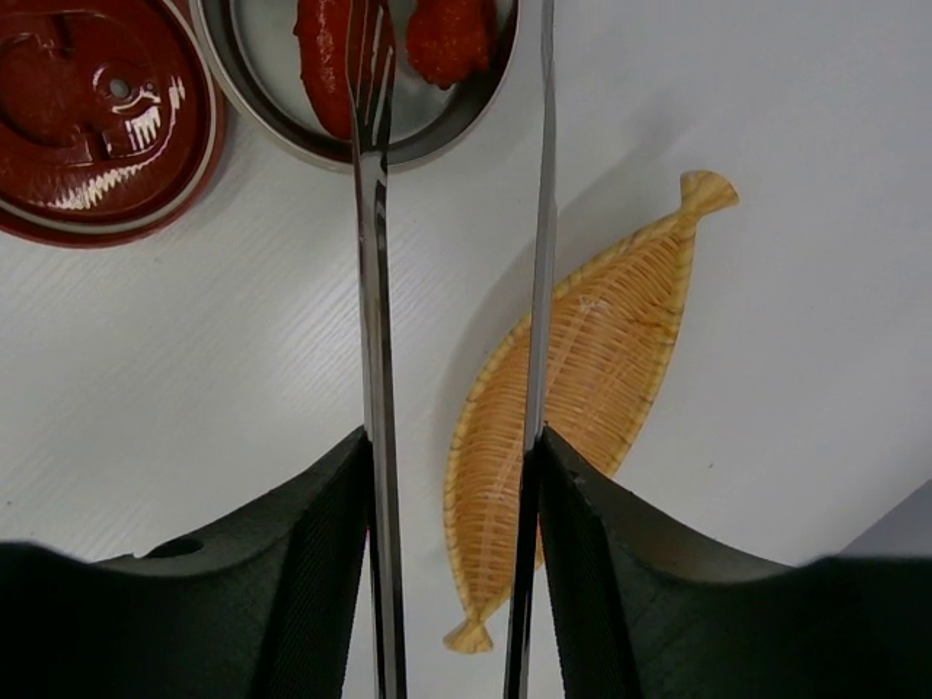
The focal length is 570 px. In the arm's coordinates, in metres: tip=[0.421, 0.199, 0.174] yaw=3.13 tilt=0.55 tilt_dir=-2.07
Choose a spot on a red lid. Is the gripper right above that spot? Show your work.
Red lid: pixel (111, 105)
Going straight down, the gripper lands at: (371, 282)
Error right in the picture ~ -0.099 m
Error up in the picture ~ 0.079 m
Picture right, in the arm's axes = (cos(yaw), sin(yaw)) = (cos(3.13), sin(3.13)) = (-1.000, 0.012)
Picture up, in the arm's axes = (-sin(yaw), cos(yaw)) = (-0.012, -1.000)
Move = error right * picture right + error up * picture up = -0.099 * (-1.000, 0.012) + 0.079 * (-0.012, -1.000) = (0.098, -0.080) m
Target = tip + move = (0.421, 0.199) + (0.098, -0.080) = (0.519, 0.119) m
Distance to move = sqrt(0.098**2 + (-0.080)**2) = 0.127 m
Lined up (within 0.02 m)? 0.127 >= 0.02, so no
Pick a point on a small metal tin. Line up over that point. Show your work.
Small metal tin: pixel (248, 40)
Going straight down, the gripper lands at: (371, 282)
Error right in the picture ~ -0.044 m
Error up in the picture ~ 0.103 m
Picture right, in the arm's axes = (cos(yaw), sin(yaw)) = (cos(3.13), sin(3.13)) = (-1.000, 0.012)
Picture up, in the arm's axes = (-sin(yaw), cos(yaw)) = (-0.012, -1.000)
Move = error right * picture right + error up * picture up = -0.044 * (-1.000, 0.012) + 0.103 * (-0.012, -1.000) = (0.043, -0.104) m
Target = tip + move = (0.421, 0.199) + (0.043, -0.104) = (0.464, 0.095) m
Distance to move = sqrt(0.043**2 + (-0.104)**2) = 0.113 m
Lined up before moving (within 0.02 m)? 0.113 >= 0.02, so no
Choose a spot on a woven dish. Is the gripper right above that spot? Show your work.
Woven dish: pixel (619, 305)
Going straight down, the gripper lands at: (371, 282)
Error right in the picture ~ 0.130 m
Error up in the picture ~ -0.015 m
Picture right, in the arm's axes = (cos(yaw), sin(yaw)) = (cos(3.13), sin(3.13)) = (-1.000, 0.012)
Picture up, in the arm's axes = (-sin(yaw), cos(yaw)) = (-0.012, -1.000)
Move = error right * picture right + error up * picture up = 0.130 * (-1.000, 0.012) + (-0.015) * (-0.012, -1.000) = (-0.130, 0.017) m
Target = tip + move = (0.421, 0.199) + (-0.130, 0.017) = (0.291, 0.216) m
Distance to move = sqrt((-0.130)**2 + 0.017**2) = 0.131 m
Lined up (within 0.02 m)? 0.131 >= 0.02, so no
